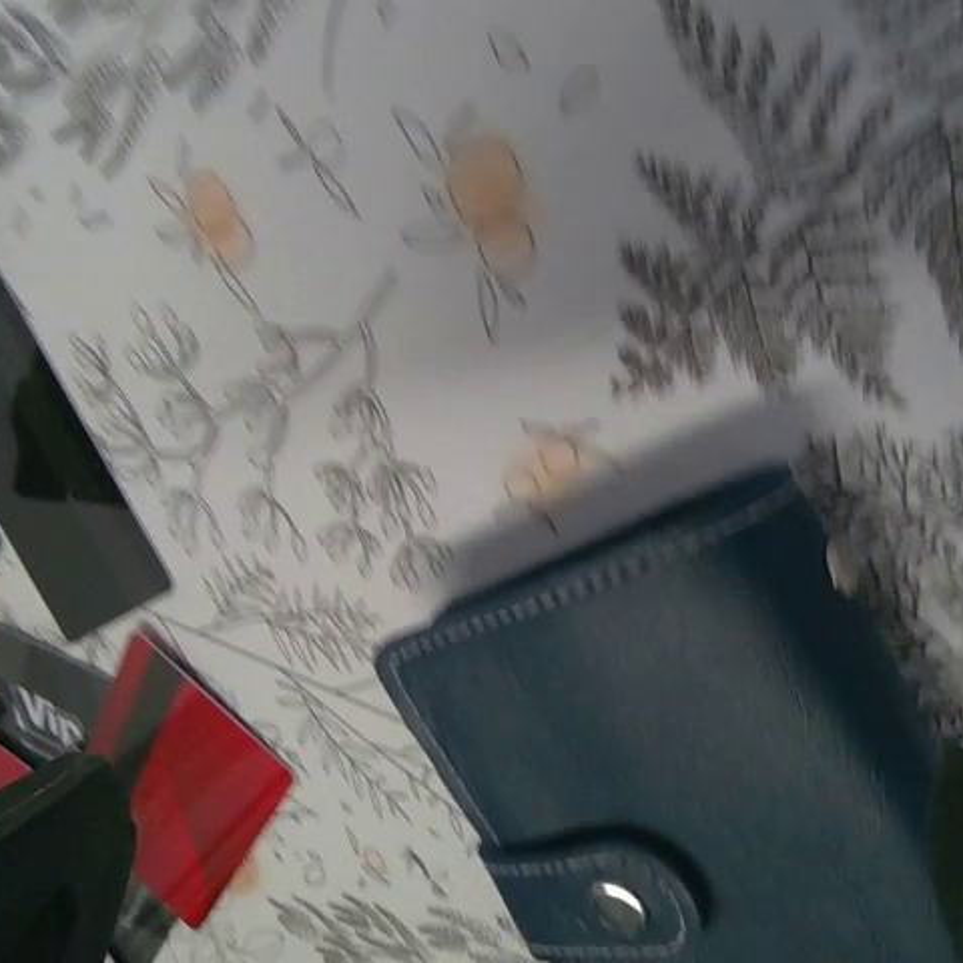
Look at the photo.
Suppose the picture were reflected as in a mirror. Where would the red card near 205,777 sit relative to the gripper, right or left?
right

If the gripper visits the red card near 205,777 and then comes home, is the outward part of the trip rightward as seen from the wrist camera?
no

